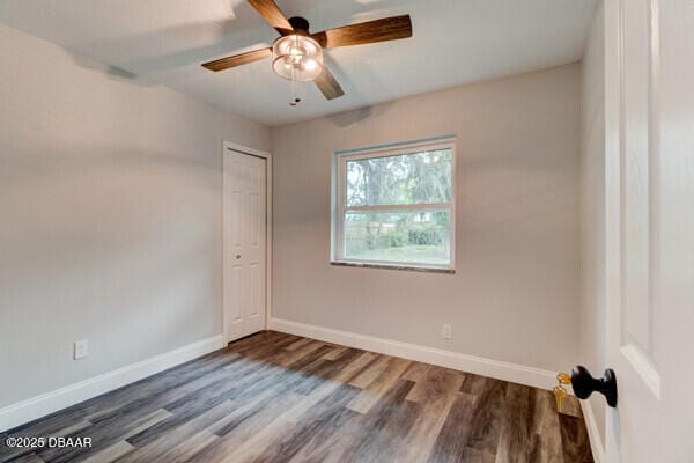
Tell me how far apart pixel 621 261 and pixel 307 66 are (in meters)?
1.76

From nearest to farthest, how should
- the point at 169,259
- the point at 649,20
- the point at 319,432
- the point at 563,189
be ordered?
the point at 649,20, the point at 319,432, the point at 563,189, the point at 169,259

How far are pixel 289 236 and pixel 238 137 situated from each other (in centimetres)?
127

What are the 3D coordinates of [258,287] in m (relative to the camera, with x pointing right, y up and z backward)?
(-1.08, -0.68, -3.70)

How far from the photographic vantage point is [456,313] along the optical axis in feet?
8.88

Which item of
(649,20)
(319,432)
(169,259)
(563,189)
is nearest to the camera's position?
(649,20)

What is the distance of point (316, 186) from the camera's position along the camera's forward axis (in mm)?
3502

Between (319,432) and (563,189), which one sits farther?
(563,189)

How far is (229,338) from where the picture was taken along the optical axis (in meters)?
3.33

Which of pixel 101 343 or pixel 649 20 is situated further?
pixel 101 343

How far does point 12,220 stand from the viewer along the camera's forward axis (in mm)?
1930

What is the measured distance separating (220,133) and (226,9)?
1.57 m

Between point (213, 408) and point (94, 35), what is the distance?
2666mm

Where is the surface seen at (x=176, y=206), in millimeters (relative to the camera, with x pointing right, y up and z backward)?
(-1592, 232, -2830)

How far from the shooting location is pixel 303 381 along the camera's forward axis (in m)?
2.52

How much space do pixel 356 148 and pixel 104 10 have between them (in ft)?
7.11

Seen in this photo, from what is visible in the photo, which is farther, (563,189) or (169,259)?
(169,259)

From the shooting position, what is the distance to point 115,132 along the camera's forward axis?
2414 millimetres

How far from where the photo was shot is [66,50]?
2.16m

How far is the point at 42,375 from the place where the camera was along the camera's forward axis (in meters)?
2.05

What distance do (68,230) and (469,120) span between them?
3.26m

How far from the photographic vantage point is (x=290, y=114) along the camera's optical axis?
11.1 feet

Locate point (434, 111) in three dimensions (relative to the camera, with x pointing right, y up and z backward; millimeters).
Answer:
(810, 1110, -2812)
